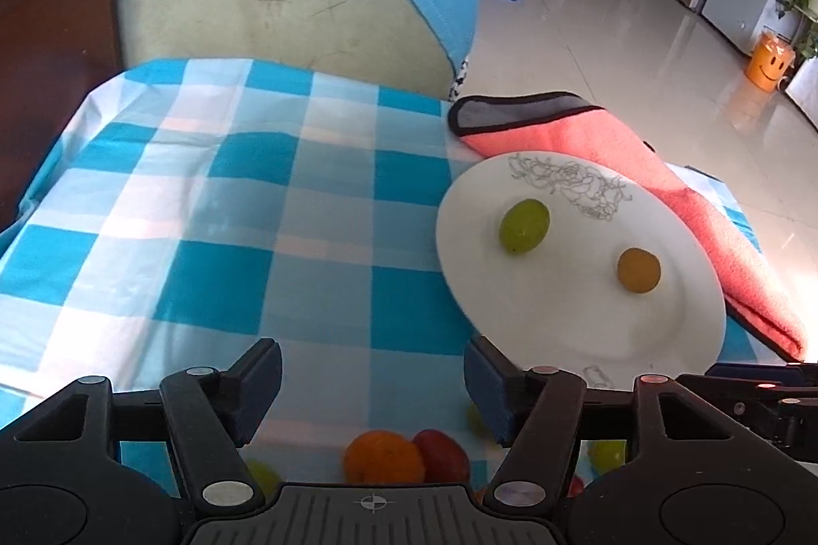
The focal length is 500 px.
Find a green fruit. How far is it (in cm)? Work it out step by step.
Pixel: (524, 227)
Edge pixels: (507, 213), (542, 240)
Size in the image = sqrt((542 - 507)^2 + (240 - 213)^2) = 44 px
Actual size ≈ 2.7 cm
Distance = focal length * actual size / size in the image = 500 * 2.7 / 44 = 30.7 cm
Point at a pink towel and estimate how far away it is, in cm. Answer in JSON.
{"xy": [550, 121], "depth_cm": 38.8}
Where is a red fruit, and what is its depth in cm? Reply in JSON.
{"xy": [446, 461], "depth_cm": 19.2}
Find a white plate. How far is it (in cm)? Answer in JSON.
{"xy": [554, 305], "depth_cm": 27.5}
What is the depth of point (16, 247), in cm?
25.0
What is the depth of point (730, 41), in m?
2.094
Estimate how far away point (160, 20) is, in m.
0.389
